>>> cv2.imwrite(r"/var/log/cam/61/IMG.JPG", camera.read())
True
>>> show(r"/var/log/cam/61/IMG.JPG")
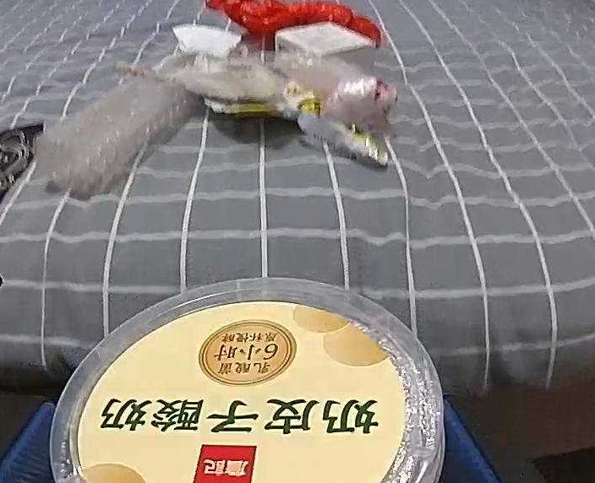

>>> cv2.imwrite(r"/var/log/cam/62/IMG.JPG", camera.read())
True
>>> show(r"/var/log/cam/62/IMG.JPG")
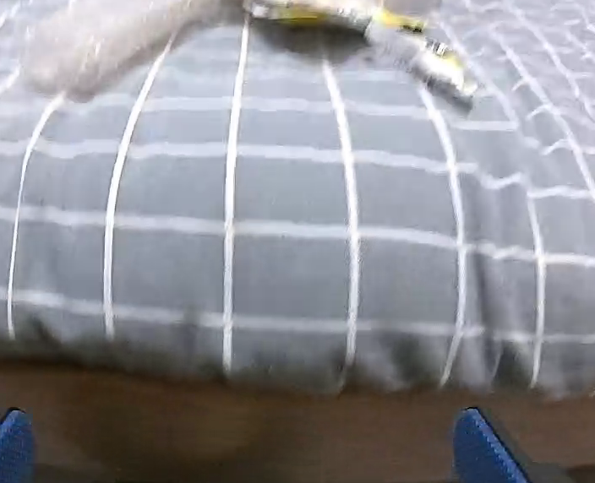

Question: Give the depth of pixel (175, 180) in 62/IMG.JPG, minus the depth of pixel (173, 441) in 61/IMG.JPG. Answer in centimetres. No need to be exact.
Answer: 11 cm

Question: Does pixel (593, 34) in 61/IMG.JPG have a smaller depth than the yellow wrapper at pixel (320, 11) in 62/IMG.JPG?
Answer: no

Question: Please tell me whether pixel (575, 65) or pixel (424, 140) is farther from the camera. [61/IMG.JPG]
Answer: pixel (575, 65)

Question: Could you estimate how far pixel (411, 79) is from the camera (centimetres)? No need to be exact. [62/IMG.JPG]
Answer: approx. 28 cm

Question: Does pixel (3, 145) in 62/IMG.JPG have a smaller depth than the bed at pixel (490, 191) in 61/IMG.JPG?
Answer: yes

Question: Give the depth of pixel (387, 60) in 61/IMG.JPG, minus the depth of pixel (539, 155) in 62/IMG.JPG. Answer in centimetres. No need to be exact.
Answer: 28 cm

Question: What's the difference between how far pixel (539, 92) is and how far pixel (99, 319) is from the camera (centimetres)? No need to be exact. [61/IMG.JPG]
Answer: approx. 20 cm

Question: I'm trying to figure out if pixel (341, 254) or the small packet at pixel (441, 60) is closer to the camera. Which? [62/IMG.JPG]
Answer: pixel (341, 254)

